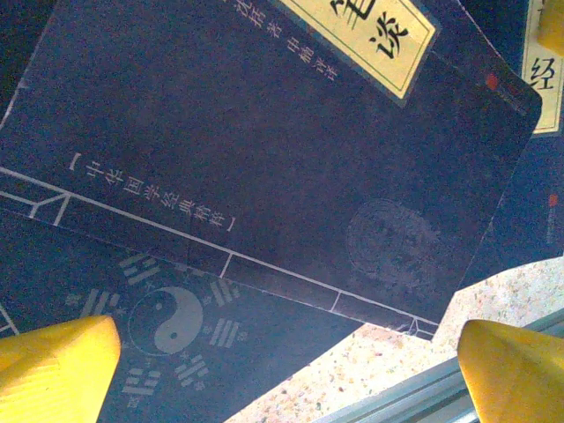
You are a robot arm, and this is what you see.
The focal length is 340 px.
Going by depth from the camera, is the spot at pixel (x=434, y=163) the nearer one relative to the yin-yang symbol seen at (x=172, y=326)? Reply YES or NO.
NO.
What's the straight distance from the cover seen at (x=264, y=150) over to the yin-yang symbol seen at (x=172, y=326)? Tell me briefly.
Best guess: 6.6 centimetres.
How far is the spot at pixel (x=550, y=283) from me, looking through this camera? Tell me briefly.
Depth: 24.9 centimetres.
